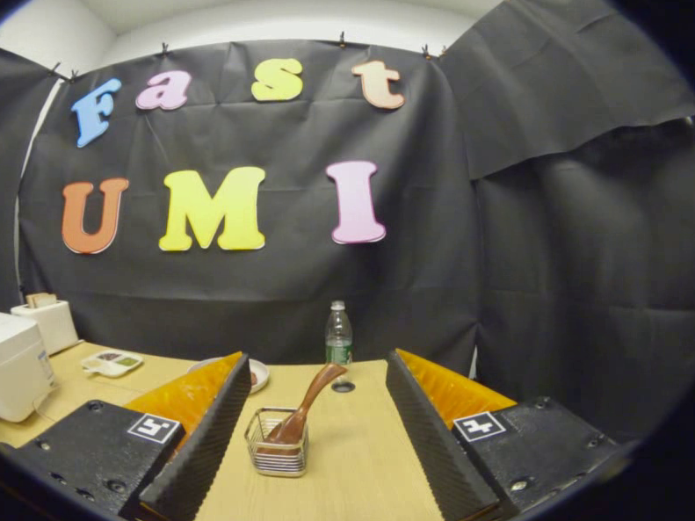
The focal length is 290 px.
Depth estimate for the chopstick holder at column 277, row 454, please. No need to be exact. I'd estimate 0.26 metres.
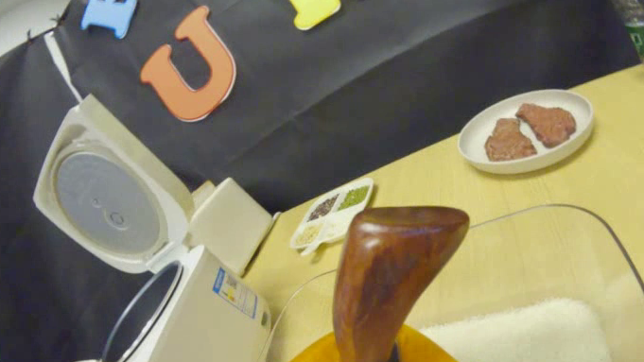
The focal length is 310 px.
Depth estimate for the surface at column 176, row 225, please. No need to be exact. I'd estimate 0.34 metres.
